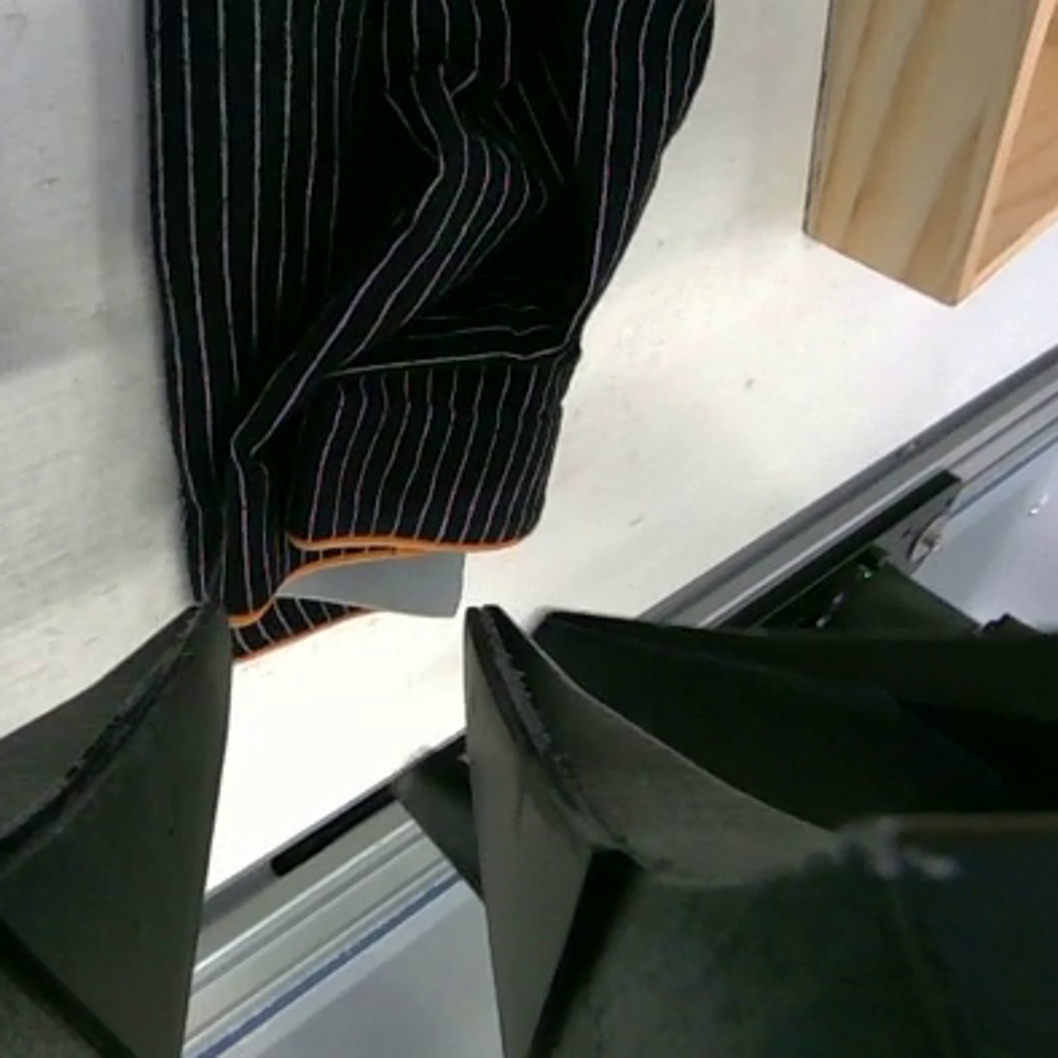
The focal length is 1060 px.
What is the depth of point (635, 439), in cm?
31.6
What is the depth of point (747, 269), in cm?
30.2
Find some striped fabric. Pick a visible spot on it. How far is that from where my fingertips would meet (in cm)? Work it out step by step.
Where the fingertips would meet: pixel (351, 622), depth ≈ 14.9 cm
Striped fabric: pixel (425, 52), depth ≈ 16.6 cm
Ahead = object depth - fingertip depth = 16.6 - 14.9 = 1.7 cm
Right of the fingertips ≈ 1.1 cm
Down from the fingertips ≈ -8.8 cm
Straight-line distance = sqrt(ahead^2 + right^2 + down^2) = sqrt(1.7^2 + 1.1^2 + (-8.8)^2) = 9.0 cm
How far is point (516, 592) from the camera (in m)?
0.322
